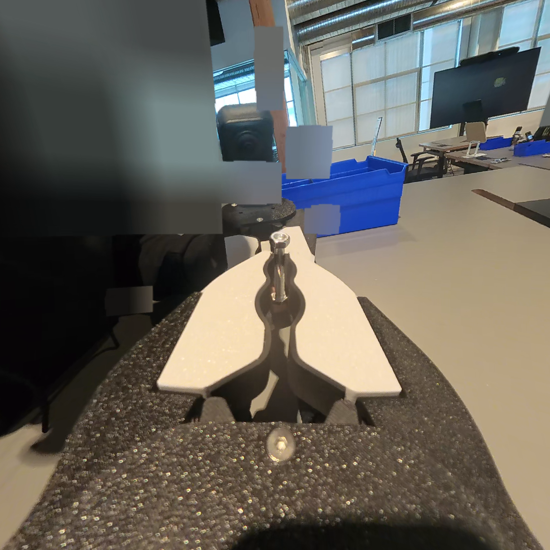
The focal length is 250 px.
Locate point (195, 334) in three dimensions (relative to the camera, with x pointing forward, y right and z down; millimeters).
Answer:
(77, -24, 18)

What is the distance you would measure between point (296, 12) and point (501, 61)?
137.20 inches

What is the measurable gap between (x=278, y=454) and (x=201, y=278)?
0.948 ft

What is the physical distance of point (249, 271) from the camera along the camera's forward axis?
106 mm

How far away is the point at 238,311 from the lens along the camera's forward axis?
0.280 feet

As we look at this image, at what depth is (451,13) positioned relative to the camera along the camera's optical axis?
4288 mm

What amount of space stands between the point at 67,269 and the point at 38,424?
141 mm

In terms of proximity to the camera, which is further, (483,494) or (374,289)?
(374,289)

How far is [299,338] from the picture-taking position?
2.99 inches

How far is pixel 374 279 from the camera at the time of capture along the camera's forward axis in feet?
1.028

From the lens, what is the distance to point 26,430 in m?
0.223

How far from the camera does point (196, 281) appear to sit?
329mm

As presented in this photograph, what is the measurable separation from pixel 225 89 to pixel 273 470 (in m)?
5.865

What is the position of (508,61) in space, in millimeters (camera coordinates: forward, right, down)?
(3975, 3847, -3518)

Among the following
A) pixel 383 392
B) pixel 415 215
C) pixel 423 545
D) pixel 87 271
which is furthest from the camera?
pixel 415 215

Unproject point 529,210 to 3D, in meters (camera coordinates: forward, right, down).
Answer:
(0.393, 0.409, -0.103)

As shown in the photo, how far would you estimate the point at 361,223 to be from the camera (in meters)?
0.449

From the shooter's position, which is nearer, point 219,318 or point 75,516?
point 75,516

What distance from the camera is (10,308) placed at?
214 millimetres

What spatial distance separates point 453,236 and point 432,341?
0.768 ft

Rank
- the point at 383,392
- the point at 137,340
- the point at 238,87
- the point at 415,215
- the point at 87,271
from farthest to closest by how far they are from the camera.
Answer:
1. the point at 238,87
2. the point at 415,215
3. the point at 137,340
4. the point at 87,271
5. the point at 383,392

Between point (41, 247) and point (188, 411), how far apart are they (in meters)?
0.271

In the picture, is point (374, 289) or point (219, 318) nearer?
point (219, 318)
